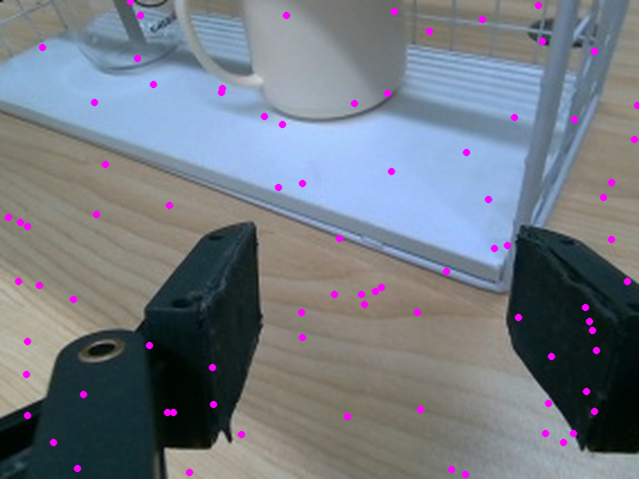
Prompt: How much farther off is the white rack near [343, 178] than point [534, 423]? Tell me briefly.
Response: My estimate is 0.073 metres.

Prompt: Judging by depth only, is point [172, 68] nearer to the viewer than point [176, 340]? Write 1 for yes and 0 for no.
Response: 0

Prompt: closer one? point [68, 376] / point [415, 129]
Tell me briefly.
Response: Point [68, 376] is closest.

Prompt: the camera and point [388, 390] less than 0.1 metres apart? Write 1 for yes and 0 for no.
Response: 0

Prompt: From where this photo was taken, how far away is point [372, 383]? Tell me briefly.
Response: It's about 0.171 metres away.

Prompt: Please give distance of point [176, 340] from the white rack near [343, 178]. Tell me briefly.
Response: Close to 0.163 metres.

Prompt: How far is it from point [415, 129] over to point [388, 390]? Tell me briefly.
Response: It comes to 0.134 metres.

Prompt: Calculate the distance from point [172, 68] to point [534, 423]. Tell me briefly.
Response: Approximately 0.296 metres.

